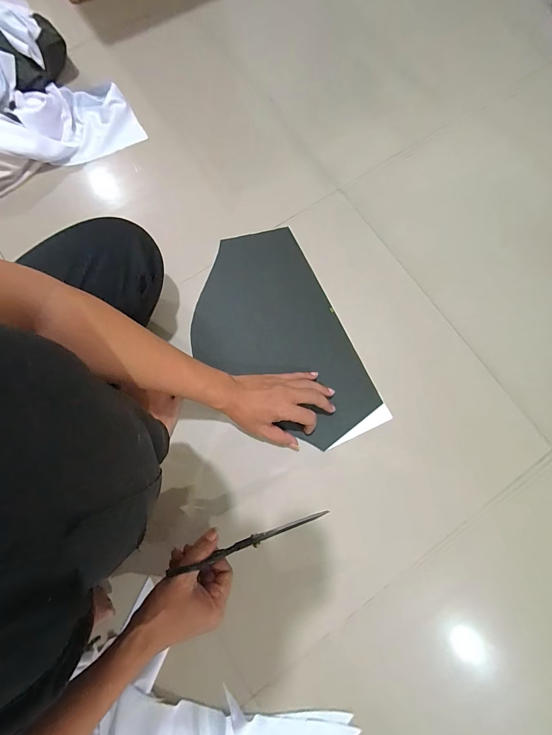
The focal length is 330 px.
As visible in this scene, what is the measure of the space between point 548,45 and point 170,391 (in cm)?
112.9

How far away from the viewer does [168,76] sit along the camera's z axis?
30.14 inches

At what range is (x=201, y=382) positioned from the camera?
43.4cm

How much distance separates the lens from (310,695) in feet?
1.543

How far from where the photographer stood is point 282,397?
48.7cm

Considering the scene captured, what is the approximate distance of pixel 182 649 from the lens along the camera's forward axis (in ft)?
1.581

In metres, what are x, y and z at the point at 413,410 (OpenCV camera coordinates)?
(0.265, 0.082, 0.642)

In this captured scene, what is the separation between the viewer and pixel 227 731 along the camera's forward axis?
456 mm

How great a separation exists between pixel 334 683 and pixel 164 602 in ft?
0.955

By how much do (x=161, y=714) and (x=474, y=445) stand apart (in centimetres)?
61.5

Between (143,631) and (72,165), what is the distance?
78.2 cm

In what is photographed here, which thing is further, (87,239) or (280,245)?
(280,245)

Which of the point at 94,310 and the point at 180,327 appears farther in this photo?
the point at 180,327

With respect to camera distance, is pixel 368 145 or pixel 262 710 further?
pixel 368 145

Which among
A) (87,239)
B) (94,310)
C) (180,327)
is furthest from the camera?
(180,327)

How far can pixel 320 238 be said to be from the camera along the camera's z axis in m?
0.650

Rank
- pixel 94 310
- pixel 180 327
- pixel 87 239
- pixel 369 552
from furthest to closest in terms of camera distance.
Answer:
pixel 180 327, pixel 369 552, pixel 87 239, pixel 94 310

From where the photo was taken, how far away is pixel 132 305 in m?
0.448

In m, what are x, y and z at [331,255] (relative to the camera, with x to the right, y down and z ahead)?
(0.111, -0.222, 0.660)

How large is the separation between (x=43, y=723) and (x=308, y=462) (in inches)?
15.66

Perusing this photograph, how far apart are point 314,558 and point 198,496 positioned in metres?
0.202

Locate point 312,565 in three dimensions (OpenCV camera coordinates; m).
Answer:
(0.056, 0.301, 0.504)

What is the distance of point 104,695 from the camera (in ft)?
1.090
